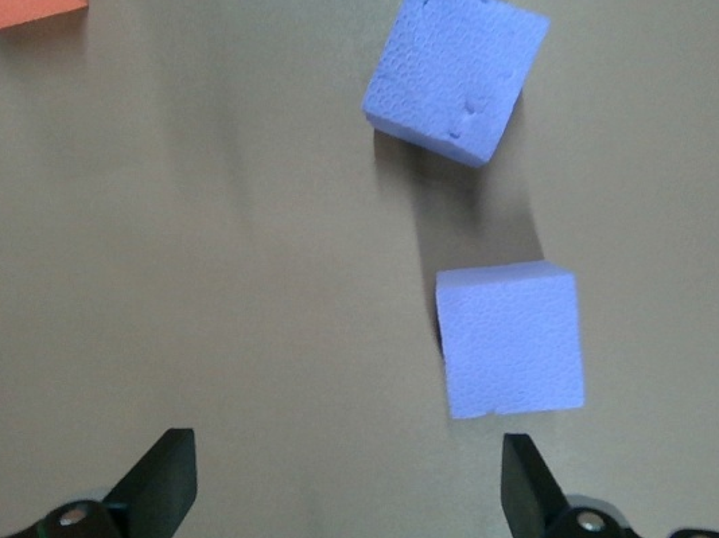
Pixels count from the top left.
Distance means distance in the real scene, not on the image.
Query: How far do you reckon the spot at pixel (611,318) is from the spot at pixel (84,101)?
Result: Roughly 0.315 meters.
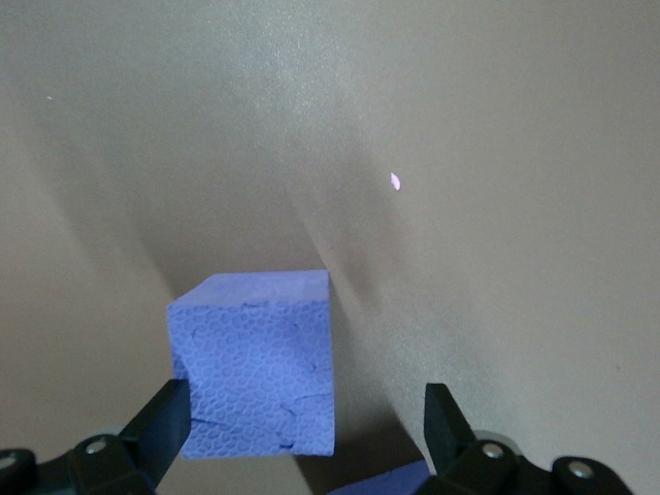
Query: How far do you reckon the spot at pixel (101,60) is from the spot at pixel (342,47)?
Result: Roughly 0.115 meters.
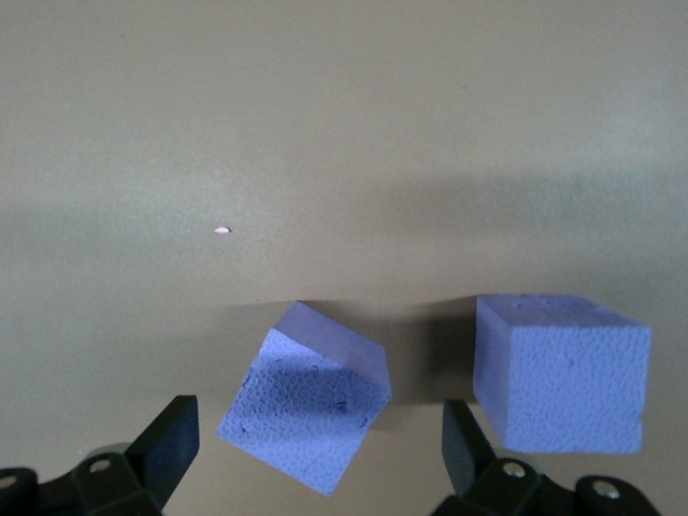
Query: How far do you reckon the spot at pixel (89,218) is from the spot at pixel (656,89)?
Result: Roughly 0.323 meters.
